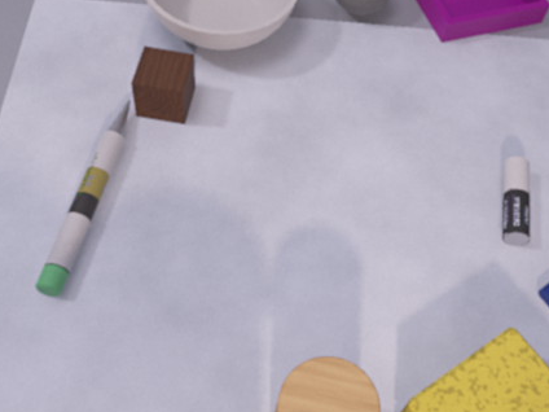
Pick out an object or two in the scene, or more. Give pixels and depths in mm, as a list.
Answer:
- battery (515, 201): 373 mm
- cube (163, 84): 381 mm
- marker (83, 207): 356 mm

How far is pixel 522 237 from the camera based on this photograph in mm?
366

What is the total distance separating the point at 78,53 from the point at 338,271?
0.664 ft

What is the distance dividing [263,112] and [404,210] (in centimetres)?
10.0

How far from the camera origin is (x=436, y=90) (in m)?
0.430

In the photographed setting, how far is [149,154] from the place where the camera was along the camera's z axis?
390mm

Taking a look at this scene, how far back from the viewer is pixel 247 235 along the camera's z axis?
0.368 metres

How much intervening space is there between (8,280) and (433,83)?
264 millimetres

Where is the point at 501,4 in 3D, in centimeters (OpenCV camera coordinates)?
(15.3, -13.5, 47.1)

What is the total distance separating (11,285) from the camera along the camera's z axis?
0.345 metres

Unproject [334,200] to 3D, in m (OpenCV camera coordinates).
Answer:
(0.032, -0.003, 0.383)

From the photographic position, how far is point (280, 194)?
1.253 ft

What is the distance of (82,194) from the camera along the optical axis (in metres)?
0.360

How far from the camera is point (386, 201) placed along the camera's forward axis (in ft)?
1.261

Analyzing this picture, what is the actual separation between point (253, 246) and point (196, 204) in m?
0.039
